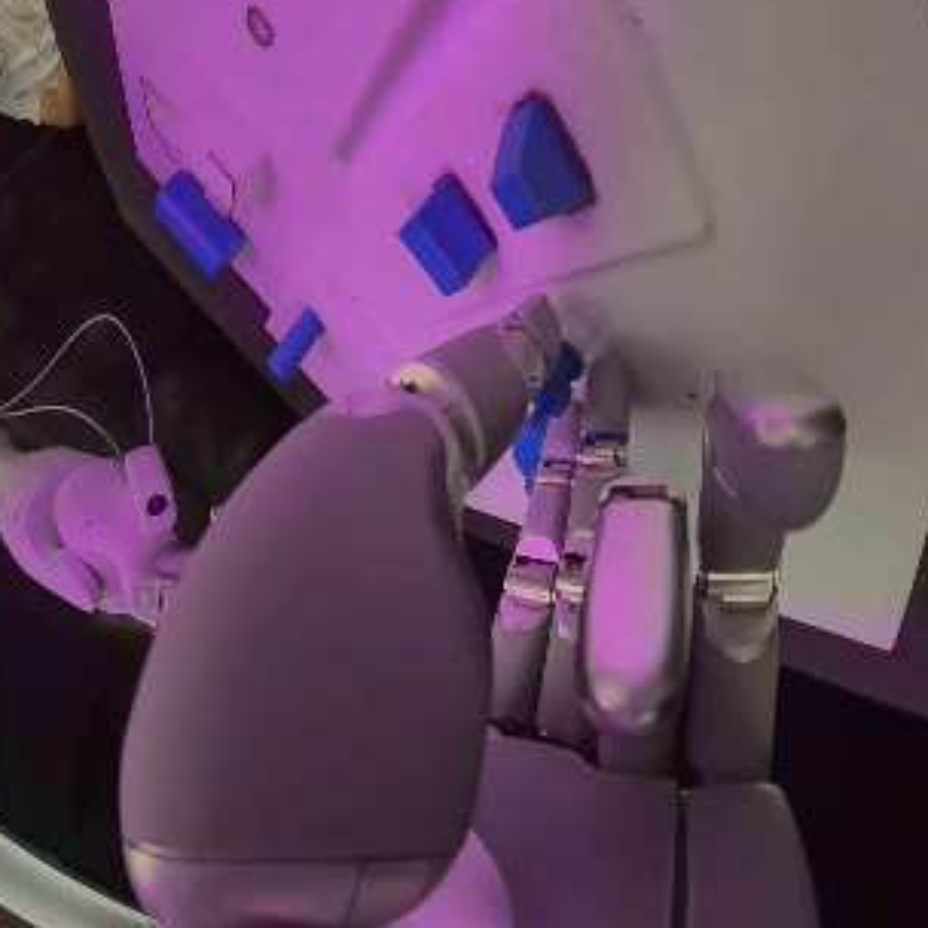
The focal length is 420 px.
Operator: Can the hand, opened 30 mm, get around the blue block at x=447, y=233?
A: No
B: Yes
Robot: B
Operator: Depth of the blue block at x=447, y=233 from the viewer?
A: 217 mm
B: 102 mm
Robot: B
